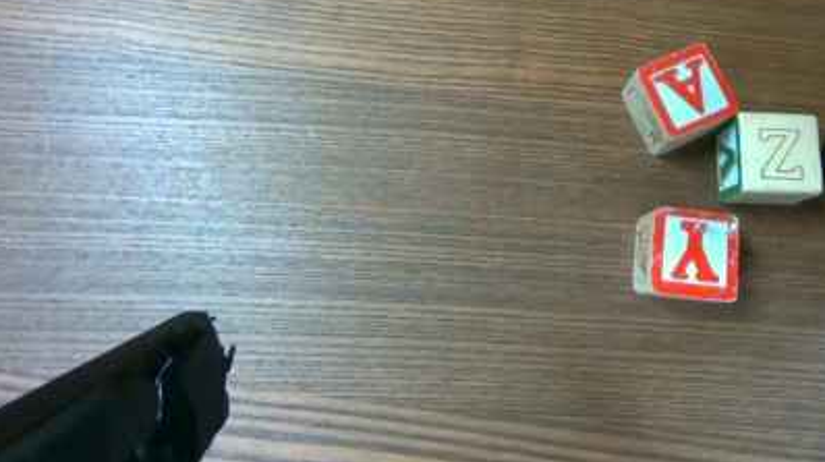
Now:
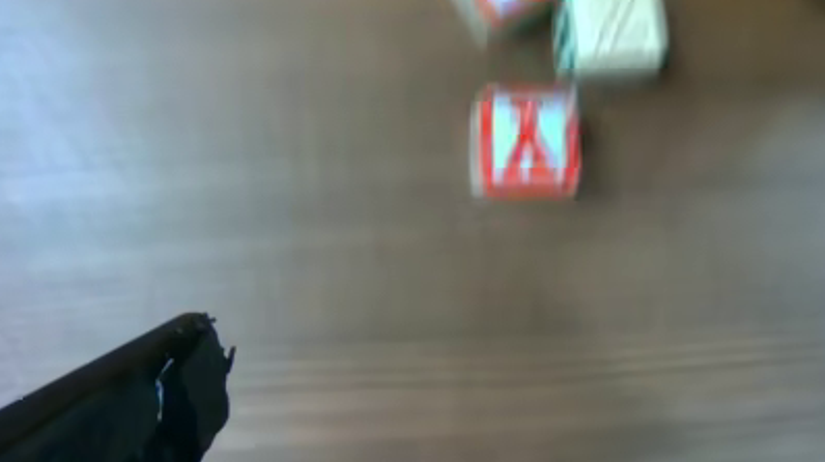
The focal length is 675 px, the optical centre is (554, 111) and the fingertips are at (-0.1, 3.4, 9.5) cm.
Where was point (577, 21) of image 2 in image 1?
[743, 157]
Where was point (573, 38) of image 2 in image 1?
[738, 170]
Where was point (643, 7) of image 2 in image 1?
[802, 150]
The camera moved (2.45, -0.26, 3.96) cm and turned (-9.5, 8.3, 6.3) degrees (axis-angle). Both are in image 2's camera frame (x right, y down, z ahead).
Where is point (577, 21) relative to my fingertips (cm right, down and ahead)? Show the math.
Match in image 1: (743, 157)
Lens distortion: small
Corrected for the turn = (743, 157) rotated by (9.5, -8.3, -6.3) degrees = (639, 30)
Shift in x = 639 − 577 = 62 px
Pixels from centre = 639 − 554 = 85 px
Depth = (focal length × move right − pixels from centre × move ahead) ÷ shift = (675 × 2.45 − 85 × 3.96) ÷ 62 = (1653.75 − 336.6) ÷ 62 = 1317.15 ÷ 62 = 21.2 cm
Right of the camera = (x − centre x) × depth ÷ focal length = (577 − 554) × 21.2 ÷ 675 = 0.7 cm
Down from the camera = (y − centre y) × depth ÷ focal length = (21 − 111) × 21.2 ÷ 675 = -2.8 cm
From the fingertips = (right, down, depth) − fingertips = (0.7, -2.8, 21.2) − (-0.1, 3.4, 9.5) = (0.8, -6.2, 11.7) cm
Between the fingers? no
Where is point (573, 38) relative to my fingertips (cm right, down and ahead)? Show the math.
Match in image 1: (738, 170)
Lens distortion: small
Corrected for the turn = (738, 170) rotated by (9.5, -8.3, -6.3) degrees = (636, 43)
Shift in x = 636 − 573 = 63 px
Pixels from centre = 636 − 554 = 82 px
Depth = (focal length × move right − pixels from centre × move ahead) ÷ shift = (675 × 2.45 − 82 × 3.96) ÷ 63 = (1653.75 − 324.72) ÷ 63 = 1329.03 ÷ 63 = 21.1 cm
Right of the camera = (x − centre x) × depth ÷ focal length = (573 − 554) × 21.1 ÷ 675 = 0.6 cm
Down from the camera = (y − centre y) × depth ÷ focal length = (38 − 111) × 21.1 ÷ 675 = -2.3 cm
From the fingertips = (right, down, depth) − fingertips = (0.6, -2.3, 21.1) − (-0.1, 3.4, 9.5) = (0.7, -5.7, 11.6) cm
Between the fingers? no
